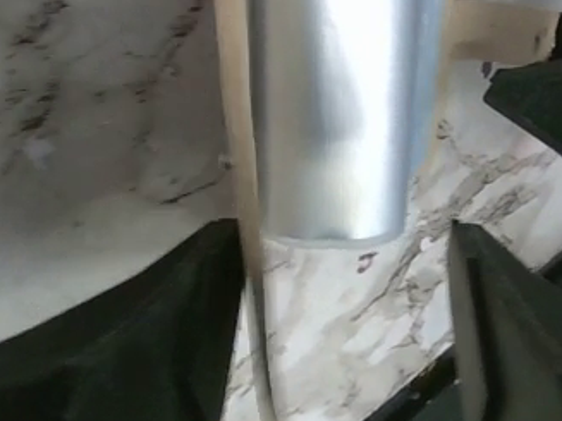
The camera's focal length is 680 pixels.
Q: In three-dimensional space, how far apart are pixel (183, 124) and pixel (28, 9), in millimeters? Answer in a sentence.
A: The Euclidean distance from pixel (183, 124) to pixel (28, 9) measures 48 millimeters.
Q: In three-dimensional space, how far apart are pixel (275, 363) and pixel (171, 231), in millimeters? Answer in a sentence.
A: The Euclidean distance from pixel (275, 363) to pixel (171, 231) measures 76 millimeters.
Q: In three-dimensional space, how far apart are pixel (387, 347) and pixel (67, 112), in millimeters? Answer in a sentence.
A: The Euclidean distance from pixel (387, 347) to pixel (67, 112) measures 179 millimeters.
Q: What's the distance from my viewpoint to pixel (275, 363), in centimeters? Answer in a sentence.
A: Looking through the camera, pixel (275, 363) is about 24 centimeters away.
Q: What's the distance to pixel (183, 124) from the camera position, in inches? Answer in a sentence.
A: Pixel (183, 124) lies at roughly 7 inches from the camera.
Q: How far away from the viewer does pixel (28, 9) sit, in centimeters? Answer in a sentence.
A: The camera sees pixel (28, 9) at a depth of 14 centimeters.
